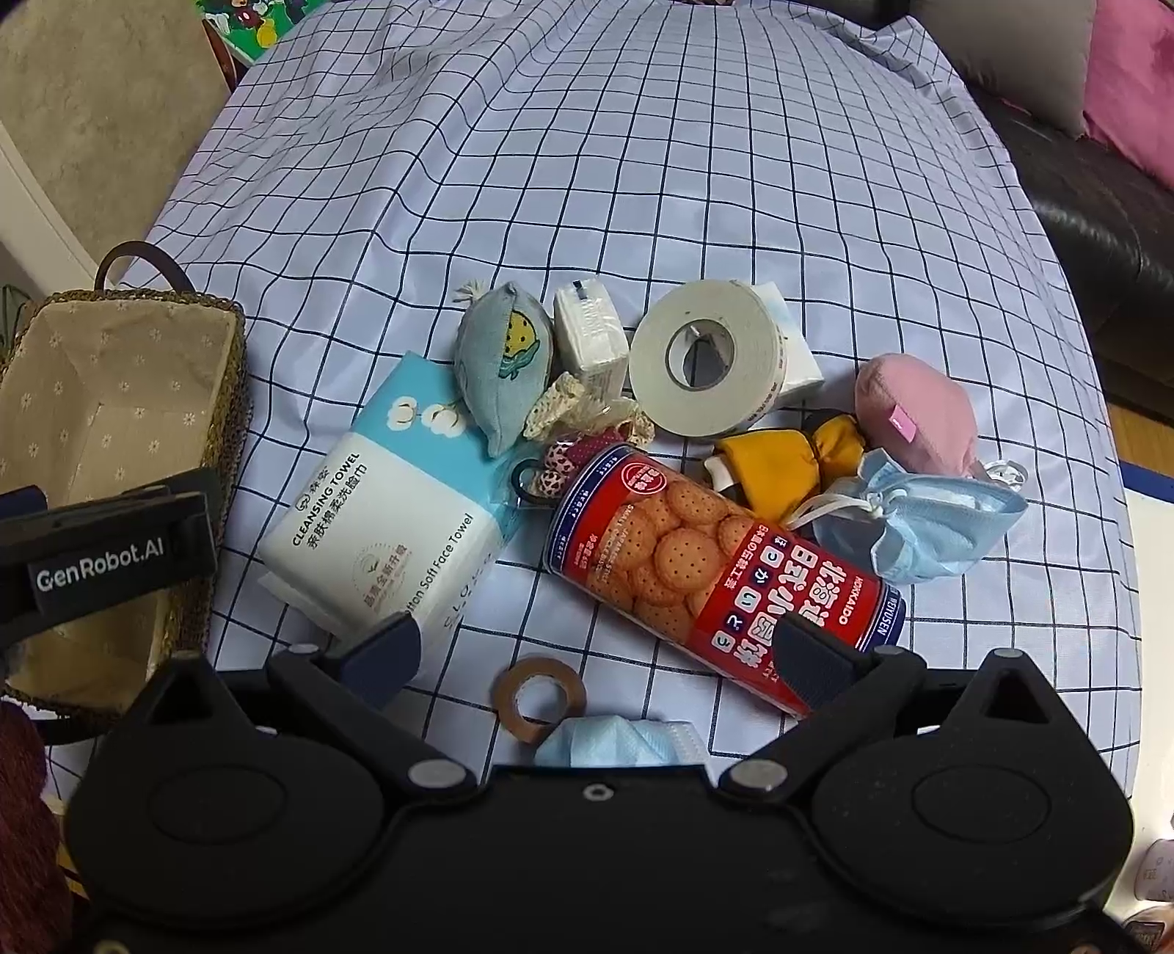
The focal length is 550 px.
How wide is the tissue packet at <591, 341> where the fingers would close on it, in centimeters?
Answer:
3.3 centimeters
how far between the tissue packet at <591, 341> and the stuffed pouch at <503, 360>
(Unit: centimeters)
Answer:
The distance is about 5.2 centimeters.
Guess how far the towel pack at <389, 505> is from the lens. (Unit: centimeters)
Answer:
Maybe 24.6 centimeters.
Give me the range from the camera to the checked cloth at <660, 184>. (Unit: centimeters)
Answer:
That's 36.3 centimeters.
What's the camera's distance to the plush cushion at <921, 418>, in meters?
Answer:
The camera is 0.233 meters from the plush cushion at <921, 418>.
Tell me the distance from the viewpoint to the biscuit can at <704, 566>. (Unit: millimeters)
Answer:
It's 219 millimeters away.
